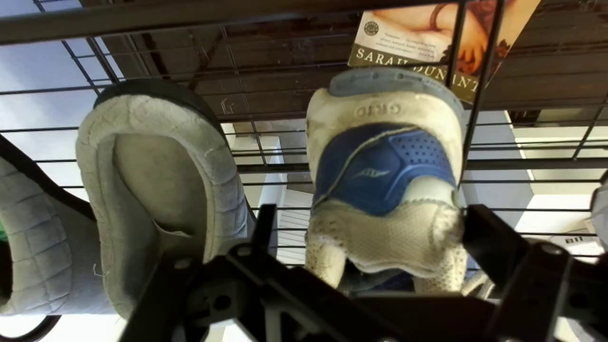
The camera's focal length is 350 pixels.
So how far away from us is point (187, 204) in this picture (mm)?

Depth: 237 mm.

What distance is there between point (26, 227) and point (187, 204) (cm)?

Somewhere around 11.3 cm.

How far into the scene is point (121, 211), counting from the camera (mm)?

It's 221 mm away.

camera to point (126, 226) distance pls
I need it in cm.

It's roughly 22.6 cm from the lens.

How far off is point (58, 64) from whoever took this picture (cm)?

Around 73.6 cm.

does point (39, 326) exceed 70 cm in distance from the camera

no

